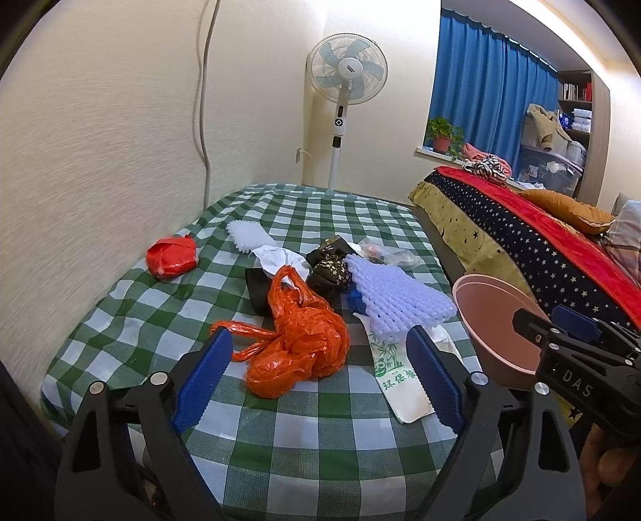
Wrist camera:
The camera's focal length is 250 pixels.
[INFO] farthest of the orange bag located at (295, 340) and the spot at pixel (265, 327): the spot at pixel (265, 327)
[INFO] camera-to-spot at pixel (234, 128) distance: 20.0 in
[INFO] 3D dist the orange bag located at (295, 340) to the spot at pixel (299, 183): 59.6 in
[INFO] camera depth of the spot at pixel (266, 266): 11.1 in
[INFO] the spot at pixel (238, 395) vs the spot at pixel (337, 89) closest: the spot at pixel (238, 395)
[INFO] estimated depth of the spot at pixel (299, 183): 62.5 in
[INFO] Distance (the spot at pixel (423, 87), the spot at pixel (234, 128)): 56.3 in
